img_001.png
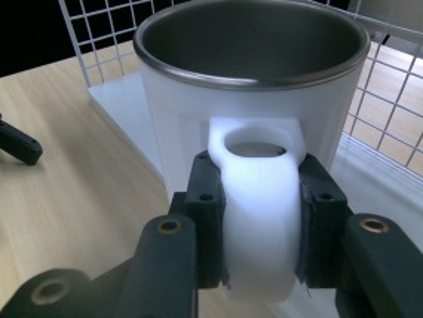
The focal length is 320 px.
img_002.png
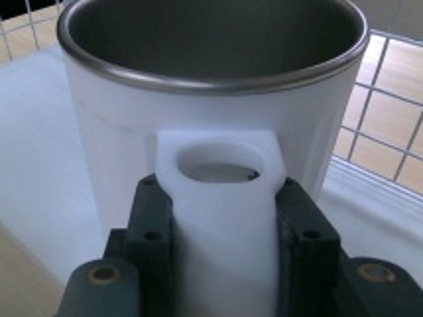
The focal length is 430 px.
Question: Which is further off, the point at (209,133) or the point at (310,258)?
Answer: The point at (209,133).

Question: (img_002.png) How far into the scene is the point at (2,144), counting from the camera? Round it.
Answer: Approx. 24 centimeters.

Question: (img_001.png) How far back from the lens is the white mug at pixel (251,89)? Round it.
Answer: Approx. 9 centimeters.

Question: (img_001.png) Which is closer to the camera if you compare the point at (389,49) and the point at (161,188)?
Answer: The point at (161,188).

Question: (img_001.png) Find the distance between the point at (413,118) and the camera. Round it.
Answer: Approx. 31 centimeters.

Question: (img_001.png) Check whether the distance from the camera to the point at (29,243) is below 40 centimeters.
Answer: Yep.

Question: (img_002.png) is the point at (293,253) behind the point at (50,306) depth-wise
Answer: Nope.

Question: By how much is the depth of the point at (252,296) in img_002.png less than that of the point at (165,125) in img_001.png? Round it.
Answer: 5 centimeters.

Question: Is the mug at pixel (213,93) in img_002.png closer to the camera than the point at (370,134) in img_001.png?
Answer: Yep.

